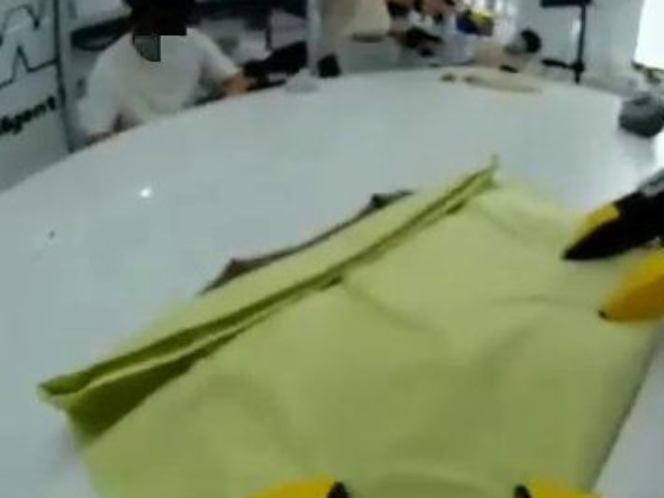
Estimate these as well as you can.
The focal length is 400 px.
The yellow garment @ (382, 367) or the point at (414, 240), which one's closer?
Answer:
The yellow garment @ (382, 367)
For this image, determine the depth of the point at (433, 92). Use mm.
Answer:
913 millimeters
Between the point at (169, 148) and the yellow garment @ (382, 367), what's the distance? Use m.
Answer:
0.580 meters
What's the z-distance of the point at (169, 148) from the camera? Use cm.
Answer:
60.8 centimeters
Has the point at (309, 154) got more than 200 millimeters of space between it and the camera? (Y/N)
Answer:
Y
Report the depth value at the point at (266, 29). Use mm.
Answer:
2588 millimeters
